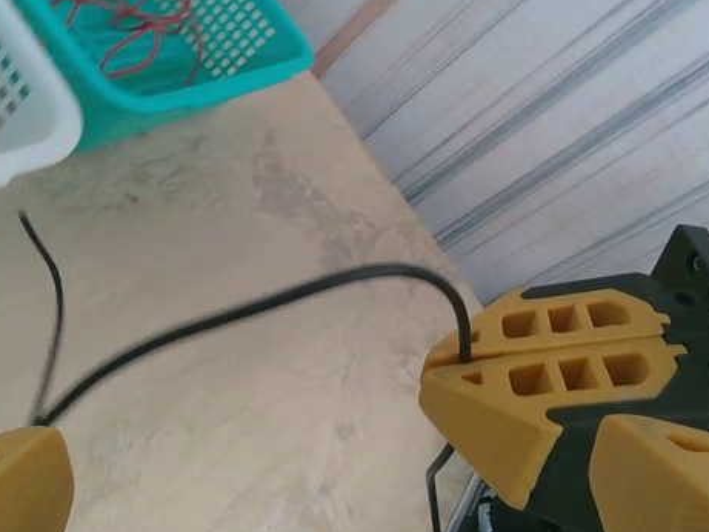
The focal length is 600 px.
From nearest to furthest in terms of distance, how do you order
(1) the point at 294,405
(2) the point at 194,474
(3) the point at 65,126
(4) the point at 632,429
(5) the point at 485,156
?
(4) the point at 632,429
(3) the point at 65,126
(2) the point at 194,474
(1) the point at 294,405
(5) the point at 485,156

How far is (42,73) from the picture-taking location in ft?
1.048

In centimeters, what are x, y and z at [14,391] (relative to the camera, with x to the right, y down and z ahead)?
(-19.4, 7.2, 33.5)

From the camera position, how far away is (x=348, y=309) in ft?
1.894

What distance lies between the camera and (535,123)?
28.50 inches

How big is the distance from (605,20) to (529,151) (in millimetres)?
166

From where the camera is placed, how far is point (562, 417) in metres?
0.151

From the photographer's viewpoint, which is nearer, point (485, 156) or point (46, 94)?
point (46, 94)

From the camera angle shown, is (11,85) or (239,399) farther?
(239,399)

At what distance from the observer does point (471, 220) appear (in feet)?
2.640

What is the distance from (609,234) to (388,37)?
0.368 metres

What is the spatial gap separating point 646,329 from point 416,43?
65.9 centimetres

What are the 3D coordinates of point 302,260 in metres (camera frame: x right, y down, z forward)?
(-0.050, -0.006, 0.566)

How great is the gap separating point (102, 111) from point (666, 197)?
0.607 m

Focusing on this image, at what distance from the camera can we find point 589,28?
66.1 cm

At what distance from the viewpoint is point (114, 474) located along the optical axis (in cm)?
35.5

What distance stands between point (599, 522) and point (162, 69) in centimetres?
52.1

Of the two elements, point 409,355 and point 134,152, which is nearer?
point 134,152

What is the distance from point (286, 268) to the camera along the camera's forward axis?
0.545 metres

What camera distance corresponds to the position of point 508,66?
71.3 cm

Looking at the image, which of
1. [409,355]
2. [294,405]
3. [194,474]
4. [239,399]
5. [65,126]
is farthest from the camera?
[409,355]

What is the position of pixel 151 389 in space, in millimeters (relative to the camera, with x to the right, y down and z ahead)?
(-135, 82, 397)

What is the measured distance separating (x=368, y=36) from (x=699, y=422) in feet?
2.359
